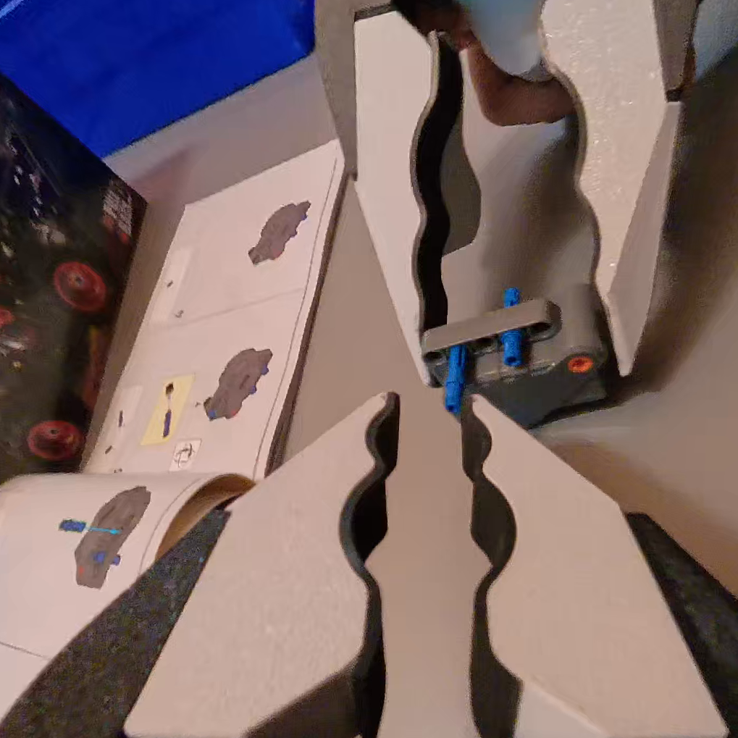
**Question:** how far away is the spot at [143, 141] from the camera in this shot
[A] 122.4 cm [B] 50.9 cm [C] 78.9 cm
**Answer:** B

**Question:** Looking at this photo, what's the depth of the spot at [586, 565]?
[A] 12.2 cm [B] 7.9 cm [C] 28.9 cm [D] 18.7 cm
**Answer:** B

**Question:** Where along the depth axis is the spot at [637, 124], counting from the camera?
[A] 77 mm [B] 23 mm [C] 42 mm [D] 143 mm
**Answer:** D

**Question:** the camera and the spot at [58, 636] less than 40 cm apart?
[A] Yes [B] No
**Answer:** A

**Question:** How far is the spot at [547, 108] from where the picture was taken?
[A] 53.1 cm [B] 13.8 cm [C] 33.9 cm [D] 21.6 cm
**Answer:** D

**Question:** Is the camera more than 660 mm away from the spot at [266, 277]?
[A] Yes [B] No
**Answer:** B

